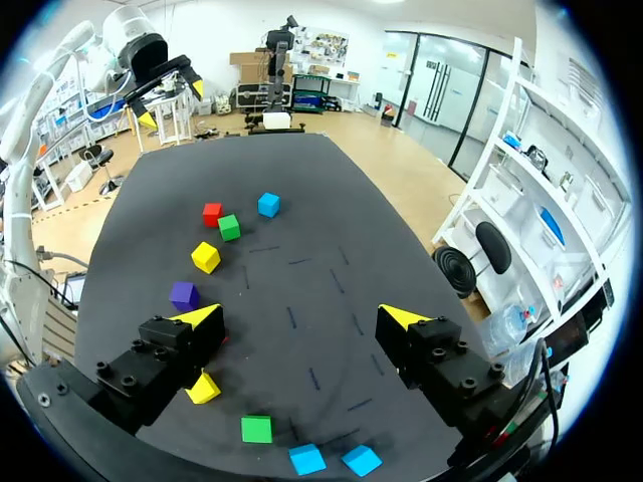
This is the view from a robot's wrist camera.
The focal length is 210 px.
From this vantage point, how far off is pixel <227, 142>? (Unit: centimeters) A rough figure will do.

61 centimeters

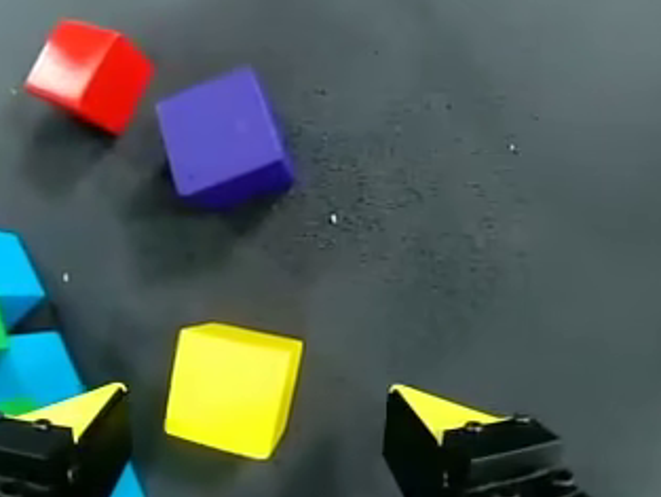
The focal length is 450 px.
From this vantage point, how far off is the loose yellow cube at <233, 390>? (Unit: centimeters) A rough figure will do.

11 centimeters

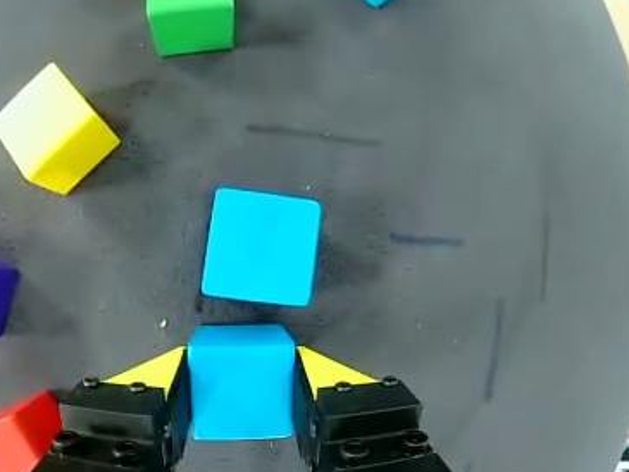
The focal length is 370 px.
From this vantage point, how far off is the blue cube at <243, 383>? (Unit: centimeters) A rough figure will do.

9 centimeters

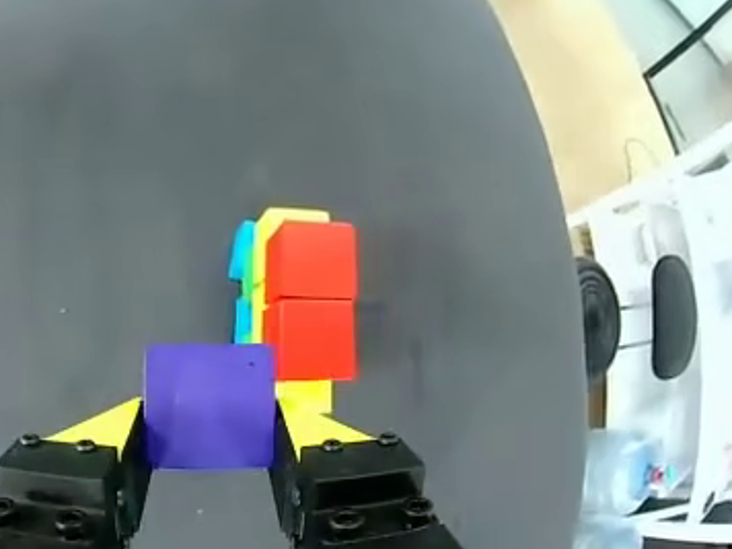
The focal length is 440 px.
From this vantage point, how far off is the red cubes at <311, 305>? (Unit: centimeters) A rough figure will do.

16 centimeters

